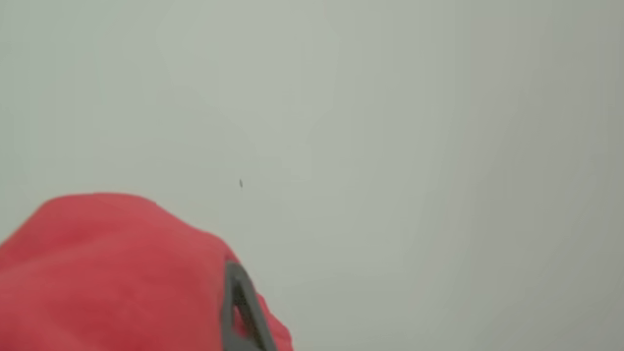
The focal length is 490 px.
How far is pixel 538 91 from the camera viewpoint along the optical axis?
57.7cm

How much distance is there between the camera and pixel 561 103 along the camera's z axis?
0.581 metres

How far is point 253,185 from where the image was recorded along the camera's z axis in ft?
1.774

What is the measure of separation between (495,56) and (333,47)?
17.1 centimetres

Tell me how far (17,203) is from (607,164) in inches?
26.30

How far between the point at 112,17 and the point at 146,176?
0.171 meters

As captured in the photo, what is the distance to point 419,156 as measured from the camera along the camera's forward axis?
565 millimetres

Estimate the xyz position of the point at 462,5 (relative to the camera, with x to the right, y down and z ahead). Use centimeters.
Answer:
(15.0, -17.3, 55.5)

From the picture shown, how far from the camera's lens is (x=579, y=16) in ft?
1.882

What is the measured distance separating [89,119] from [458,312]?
0.482 m

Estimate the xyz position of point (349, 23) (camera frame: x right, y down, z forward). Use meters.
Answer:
(0.035, -0.157, 0.540)

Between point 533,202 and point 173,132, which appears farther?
point 533,202

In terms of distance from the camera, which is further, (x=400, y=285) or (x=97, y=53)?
(x=400, y=285)

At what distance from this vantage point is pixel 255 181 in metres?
0.541

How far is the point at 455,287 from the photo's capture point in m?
0.587

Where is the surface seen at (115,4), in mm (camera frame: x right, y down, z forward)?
(-207, -182, 501)

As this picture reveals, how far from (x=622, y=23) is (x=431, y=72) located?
0.671ft

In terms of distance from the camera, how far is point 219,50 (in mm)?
523

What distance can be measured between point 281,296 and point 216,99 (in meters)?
0.236

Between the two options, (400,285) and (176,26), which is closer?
(176,26)

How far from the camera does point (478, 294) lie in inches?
23.28
